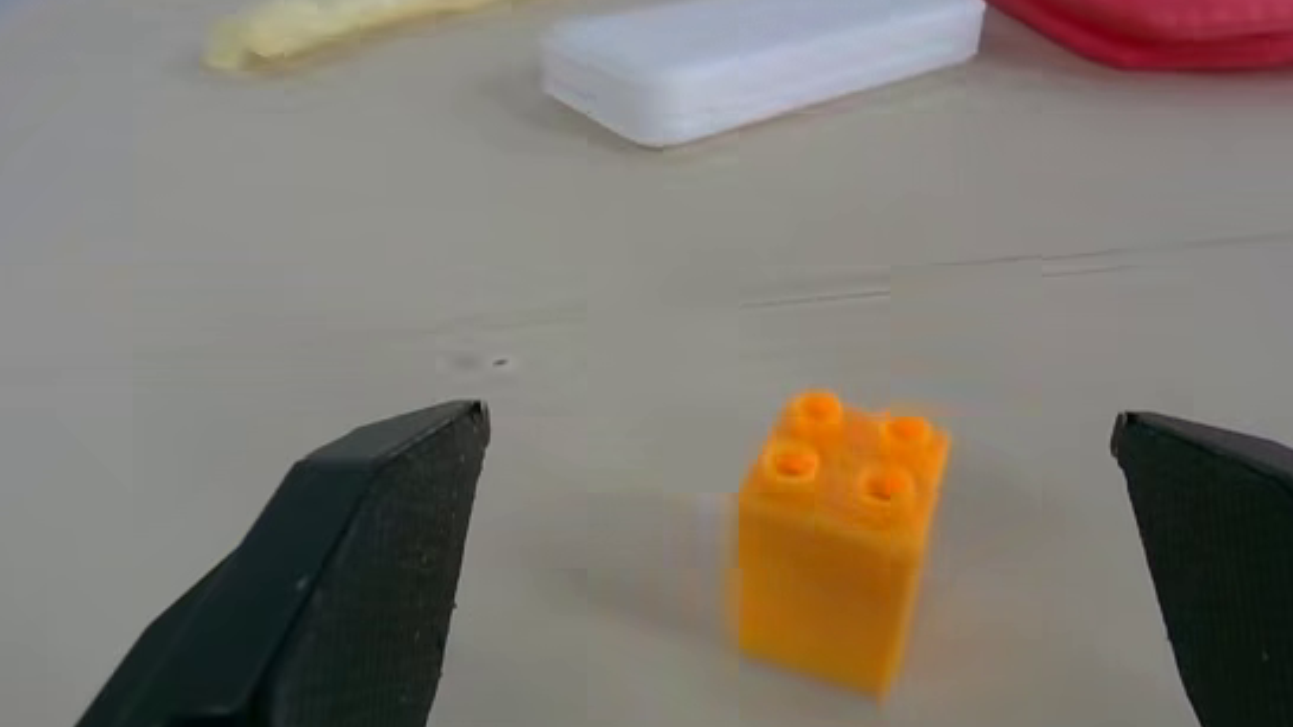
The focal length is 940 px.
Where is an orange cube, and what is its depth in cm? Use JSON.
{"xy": [837, 541], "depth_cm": 15.2}
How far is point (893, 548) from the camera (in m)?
0.149
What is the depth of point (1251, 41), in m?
0.412
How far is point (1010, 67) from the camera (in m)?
0.430
